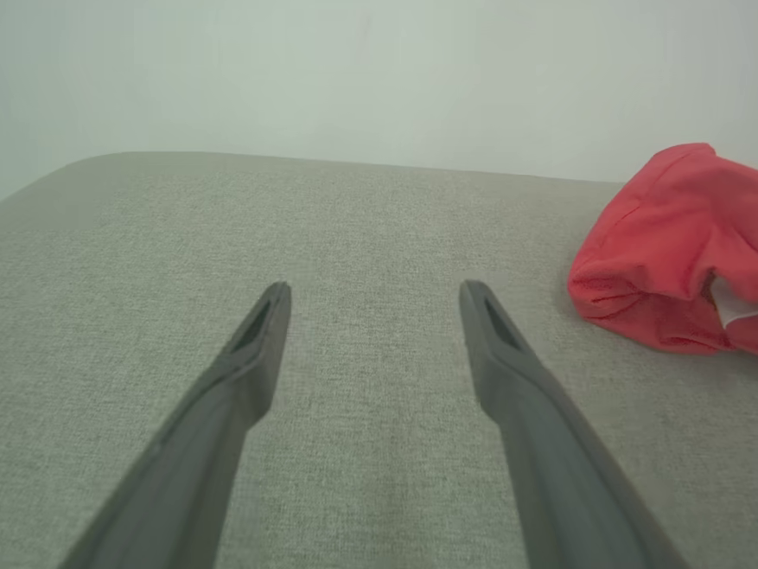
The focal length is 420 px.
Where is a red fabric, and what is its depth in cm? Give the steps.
Location: (702, 220)
Endpoints: (709, 354), (747, 168)
Size in pixels = √((747 - 709)² + (354 - 168)²) = 190 px
Physical size ≈ 10.2 cm
Depth = focal length · physical size / size in pixels = 420 · 10.2 / 190 = 22.5 cm
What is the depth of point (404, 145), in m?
0.620
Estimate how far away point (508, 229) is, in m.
0.334
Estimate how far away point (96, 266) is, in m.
0.270
